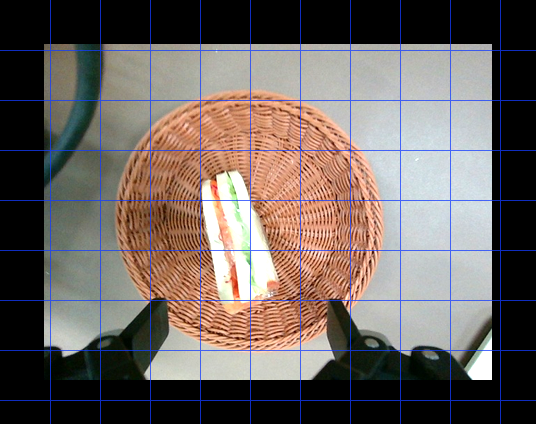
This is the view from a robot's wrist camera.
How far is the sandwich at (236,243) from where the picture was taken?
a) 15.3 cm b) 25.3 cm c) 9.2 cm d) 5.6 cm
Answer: b) 25.3 cm
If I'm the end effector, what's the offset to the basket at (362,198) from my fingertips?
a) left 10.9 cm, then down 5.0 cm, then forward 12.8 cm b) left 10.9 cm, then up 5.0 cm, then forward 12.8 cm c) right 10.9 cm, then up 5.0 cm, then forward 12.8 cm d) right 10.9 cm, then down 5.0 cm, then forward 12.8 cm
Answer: c) right 10.9 cm, then up 5.0 cm, then forward 12.8 cm
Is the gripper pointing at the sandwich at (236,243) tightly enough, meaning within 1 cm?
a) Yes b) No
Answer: b) No
